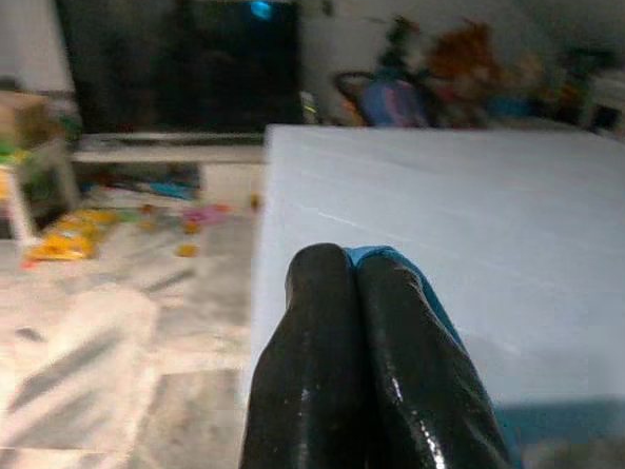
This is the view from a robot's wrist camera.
Find the depth of the point at (x=592, y=143). [inches] No need to be exact.
38 inches
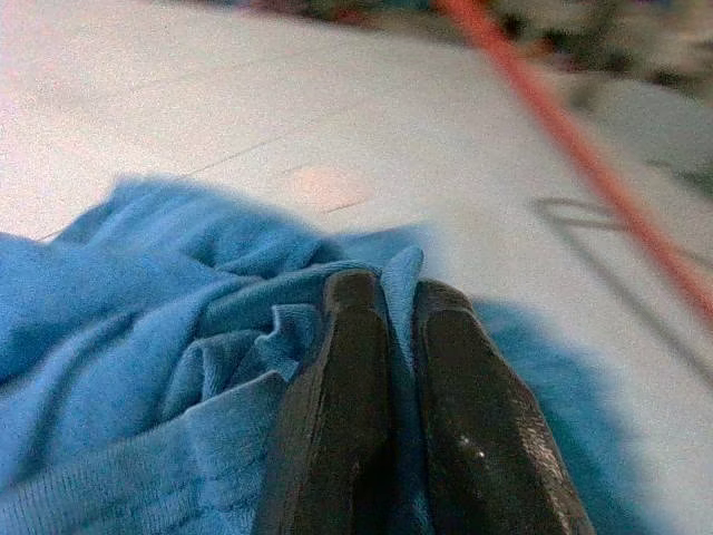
Find the depth of the point at (x=410, y=406). [inches] No need to be exact.
3 inches
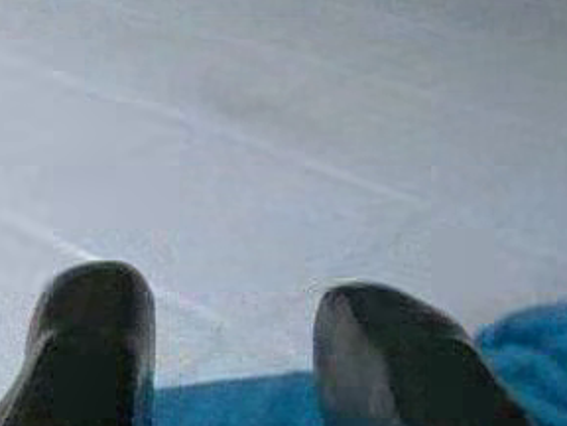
Find the depth of the point at (x=227, y=38). [inches] No need to be exact.
21 inches
